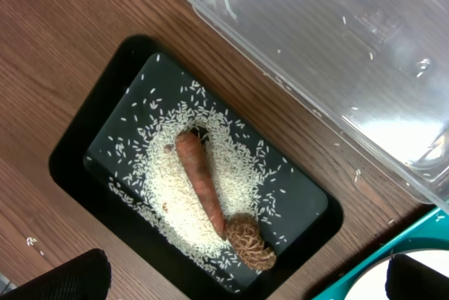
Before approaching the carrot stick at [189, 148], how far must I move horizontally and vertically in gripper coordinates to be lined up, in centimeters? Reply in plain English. Shift 6.0 cm left and 4.4 cm down.
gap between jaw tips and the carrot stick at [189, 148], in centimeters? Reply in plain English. It's 21.3 cm.
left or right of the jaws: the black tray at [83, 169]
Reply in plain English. I'm going with left.
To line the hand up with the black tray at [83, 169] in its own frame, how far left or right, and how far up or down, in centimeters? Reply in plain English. Shift 19.4 cm left and 8.5 cm down.
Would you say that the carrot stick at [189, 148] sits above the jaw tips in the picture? Yes.
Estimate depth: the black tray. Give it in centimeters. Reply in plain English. Depth: 34.1 cm.
